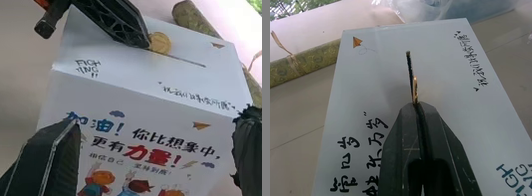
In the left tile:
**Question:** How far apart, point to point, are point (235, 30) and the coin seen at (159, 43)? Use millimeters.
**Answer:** Around 411 mm

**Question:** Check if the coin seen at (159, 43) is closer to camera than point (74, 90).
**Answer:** No

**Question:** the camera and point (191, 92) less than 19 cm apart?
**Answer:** No

